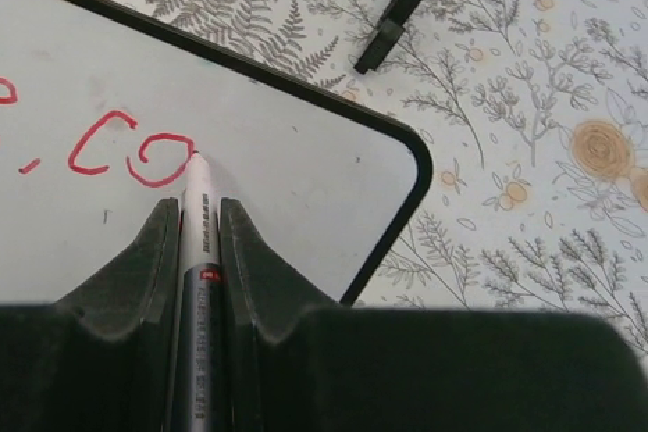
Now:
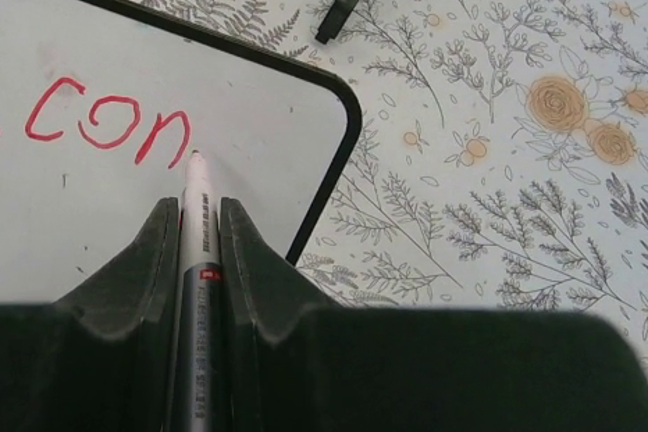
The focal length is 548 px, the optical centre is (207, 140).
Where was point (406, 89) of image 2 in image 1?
[445, 126]
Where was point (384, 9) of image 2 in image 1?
[425, 40]
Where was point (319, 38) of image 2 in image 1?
[358, 68]
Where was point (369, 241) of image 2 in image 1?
[401, 284]
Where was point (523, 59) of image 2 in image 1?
[567, 100]
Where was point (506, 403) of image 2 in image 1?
on the gripper
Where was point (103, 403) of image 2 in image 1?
on the gripper
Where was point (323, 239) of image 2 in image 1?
hidden
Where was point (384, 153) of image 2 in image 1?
hidden
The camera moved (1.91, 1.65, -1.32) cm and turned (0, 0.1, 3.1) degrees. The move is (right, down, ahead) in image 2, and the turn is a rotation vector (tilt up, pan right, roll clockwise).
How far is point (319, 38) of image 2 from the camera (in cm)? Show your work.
In image 1: (358, 68)
Lens distortion: small
Without the rotation = (358, 68) rotated by (0, -0.1, -3.1) degrees = (353, 60)
Disparity in x = 353 - 319 = 34 px
Pixels from centre = 353 - 207 = 146 px
Depth = (focal length × move right - pixels from centre × move ahead) / disparity = (548 × 1.91 - 146 × (-1.32)) / 34 = (1046.68 - (-192.72)) / 34 = 1239.4 / 34 = 36.5 cm
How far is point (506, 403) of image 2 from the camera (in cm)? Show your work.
In image 1: it moves with the camera, so can't triangulate
Depth by eye ≈ 3.0 cm
